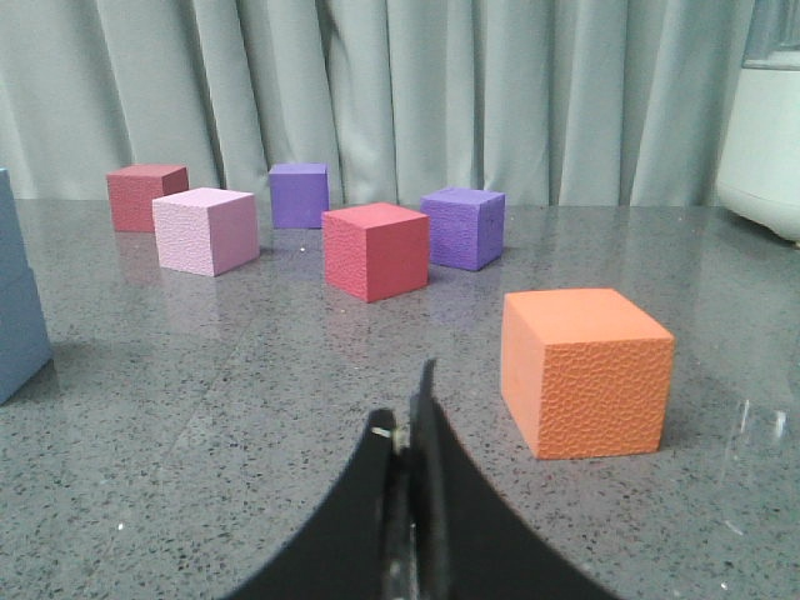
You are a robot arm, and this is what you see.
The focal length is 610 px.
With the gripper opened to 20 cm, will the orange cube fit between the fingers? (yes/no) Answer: yes
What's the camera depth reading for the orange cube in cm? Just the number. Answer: 26.8
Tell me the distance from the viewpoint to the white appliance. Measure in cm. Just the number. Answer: 59.3
